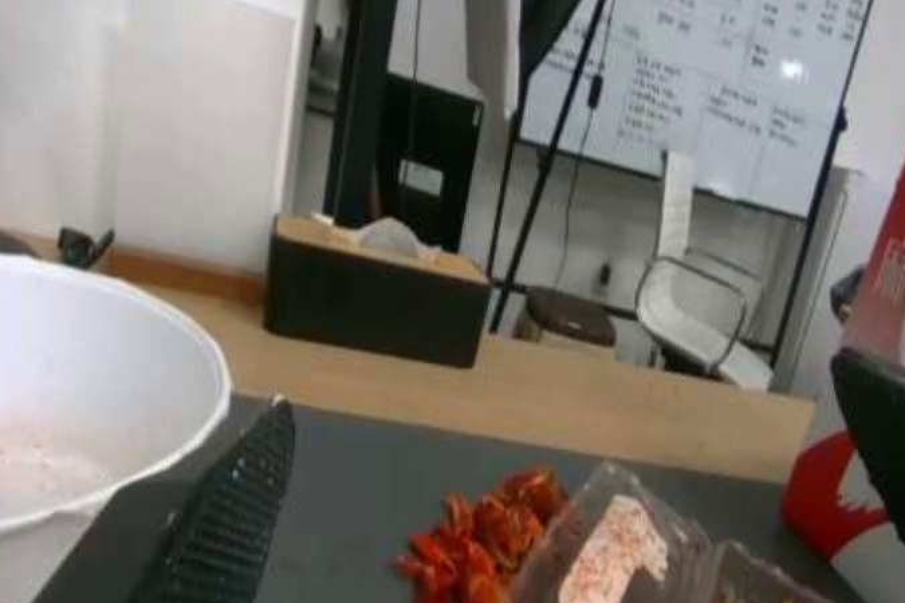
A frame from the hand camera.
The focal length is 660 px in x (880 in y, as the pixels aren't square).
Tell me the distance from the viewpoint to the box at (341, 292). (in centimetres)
The box at (341, 292) sits about 66.6 centimetres away.
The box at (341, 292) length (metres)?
0.225 metres, roughly.
